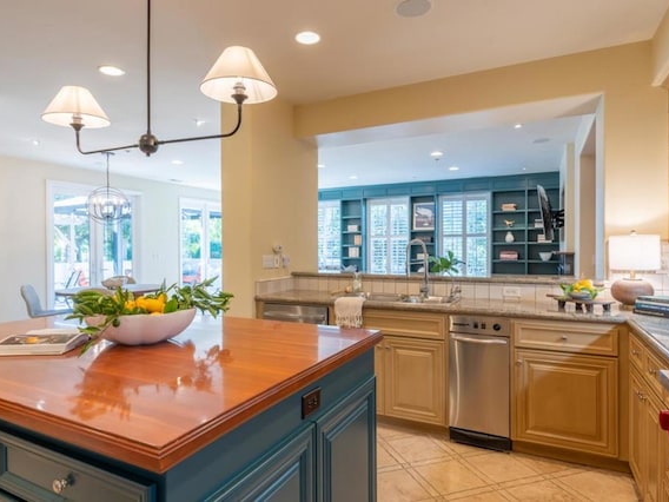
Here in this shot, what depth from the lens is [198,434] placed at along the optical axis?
0.85m

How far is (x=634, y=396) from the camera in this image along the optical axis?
2.34 meters

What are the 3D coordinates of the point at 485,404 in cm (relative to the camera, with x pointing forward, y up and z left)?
(283, -101, -99)

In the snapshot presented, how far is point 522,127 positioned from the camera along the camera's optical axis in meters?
4.76

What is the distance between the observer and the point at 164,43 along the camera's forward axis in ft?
8.95

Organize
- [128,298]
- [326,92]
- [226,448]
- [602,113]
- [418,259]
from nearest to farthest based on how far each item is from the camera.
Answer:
1. [226,448]
2. [128,298]
3. [602,113]
4. [326,92]
5. [418,259]

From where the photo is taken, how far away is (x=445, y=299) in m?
3.39

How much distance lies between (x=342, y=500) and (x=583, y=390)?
1.81 metres

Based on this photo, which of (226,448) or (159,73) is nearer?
(226,448)

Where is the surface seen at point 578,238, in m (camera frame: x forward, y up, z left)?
(4.70, 0.13, -2.63)

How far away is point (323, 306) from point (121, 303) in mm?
1961

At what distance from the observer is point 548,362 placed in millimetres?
2663

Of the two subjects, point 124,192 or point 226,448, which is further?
point 124,192

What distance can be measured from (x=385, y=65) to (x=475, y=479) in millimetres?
2803

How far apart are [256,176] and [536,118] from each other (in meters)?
2.33

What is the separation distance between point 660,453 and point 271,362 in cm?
164

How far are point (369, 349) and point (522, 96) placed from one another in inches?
97.0

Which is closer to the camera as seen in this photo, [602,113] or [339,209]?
[602,113]

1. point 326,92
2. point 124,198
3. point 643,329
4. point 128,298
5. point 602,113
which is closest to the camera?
point 128,298

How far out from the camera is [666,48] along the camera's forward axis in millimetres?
2534

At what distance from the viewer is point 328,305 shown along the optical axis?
328 centimetres

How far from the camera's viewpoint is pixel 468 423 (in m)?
2.89

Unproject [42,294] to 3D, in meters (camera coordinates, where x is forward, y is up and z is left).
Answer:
(6.28, -0.65, 4.41)
